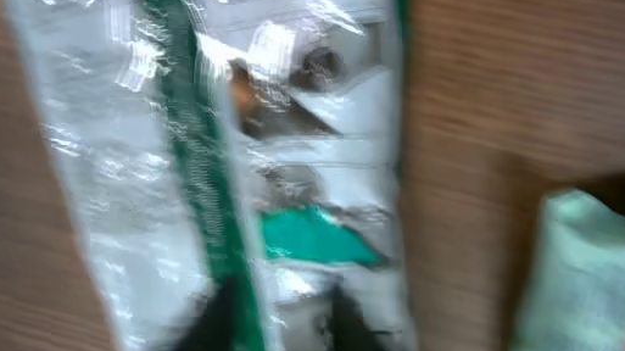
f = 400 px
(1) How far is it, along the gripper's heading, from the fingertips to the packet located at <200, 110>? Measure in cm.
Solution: 6.9 cm
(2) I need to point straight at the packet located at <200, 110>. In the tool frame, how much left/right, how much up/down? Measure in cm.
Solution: Left by 3.1 cm; up by 2.1 cm
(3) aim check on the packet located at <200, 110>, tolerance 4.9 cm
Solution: Yes
